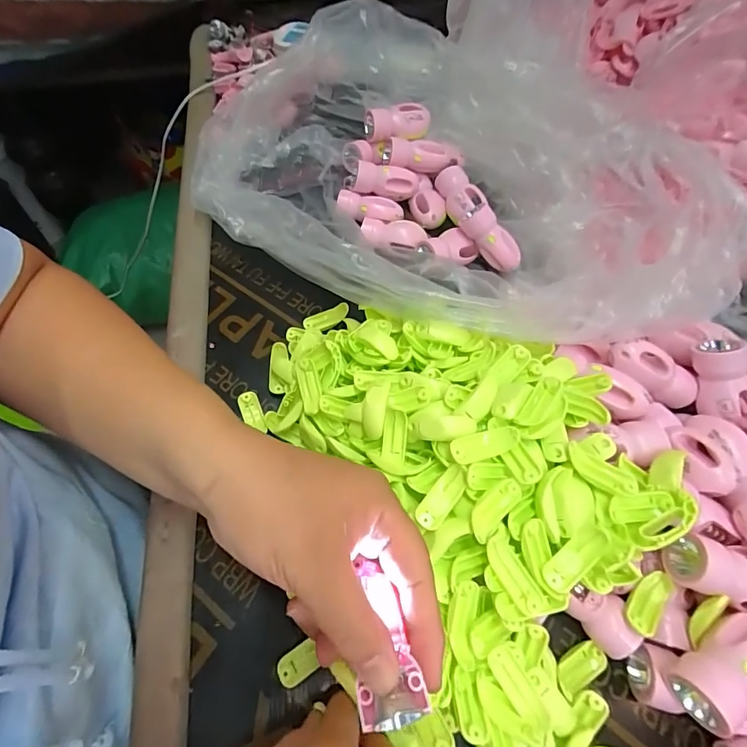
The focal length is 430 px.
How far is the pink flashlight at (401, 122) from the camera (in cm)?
43.9
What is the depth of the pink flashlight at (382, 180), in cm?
43.3
